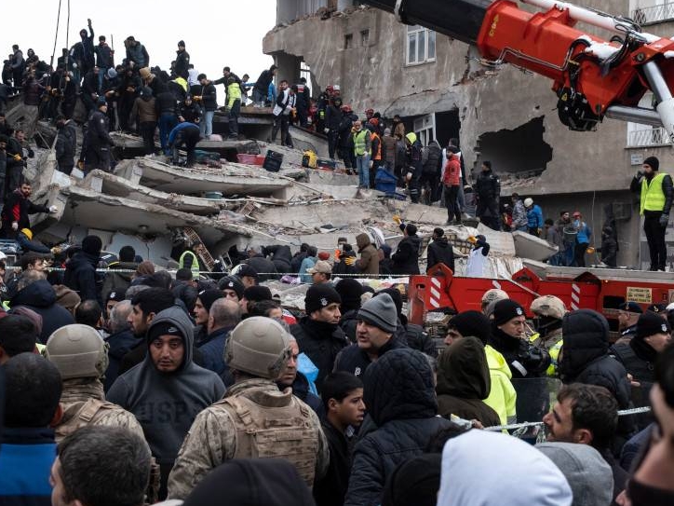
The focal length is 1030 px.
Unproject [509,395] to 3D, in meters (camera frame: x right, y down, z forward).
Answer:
(1.07, 0.88, 6.39)

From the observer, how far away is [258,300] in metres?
8.36

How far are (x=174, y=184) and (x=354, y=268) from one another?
8.48 metres

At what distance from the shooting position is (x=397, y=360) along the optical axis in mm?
4506

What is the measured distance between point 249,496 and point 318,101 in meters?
32.4

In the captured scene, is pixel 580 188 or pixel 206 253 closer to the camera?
pixel 206 253

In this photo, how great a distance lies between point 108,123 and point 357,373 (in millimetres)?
21190

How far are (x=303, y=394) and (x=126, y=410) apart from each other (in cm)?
149

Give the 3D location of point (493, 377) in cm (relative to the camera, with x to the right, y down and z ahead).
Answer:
(97, 77, 642)

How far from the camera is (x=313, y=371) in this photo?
698cm

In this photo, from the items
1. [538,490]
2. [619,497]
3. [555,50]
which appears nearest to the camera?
[538,490]

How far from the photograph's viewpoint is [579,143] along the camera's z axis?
102ft

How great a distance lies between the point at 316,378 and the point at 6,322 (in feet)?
8.78

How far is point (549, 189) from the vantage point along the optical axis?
32.0 m

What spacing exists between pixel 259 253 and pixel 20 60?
11.2 metres

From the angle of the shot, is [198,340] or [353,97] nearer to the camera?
[198,340]

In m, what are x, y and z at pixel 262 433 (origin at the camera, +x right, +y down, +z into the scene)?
(-0.32, 0.78, 4.47)

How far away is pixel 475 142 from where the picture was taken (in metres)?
34.8

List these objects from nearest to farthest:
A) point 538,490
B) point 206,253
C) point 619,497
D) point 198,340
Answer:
point 538,490, point 619,497, point 198,340, point 206,253

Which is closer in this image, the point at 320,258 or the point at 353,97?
the point at 320,258

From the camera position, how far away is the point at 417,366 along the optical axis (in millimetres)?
4494

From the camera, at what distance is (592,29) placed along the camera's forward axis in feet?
96.5

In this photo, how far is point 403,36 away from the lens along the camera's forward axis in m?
37.9
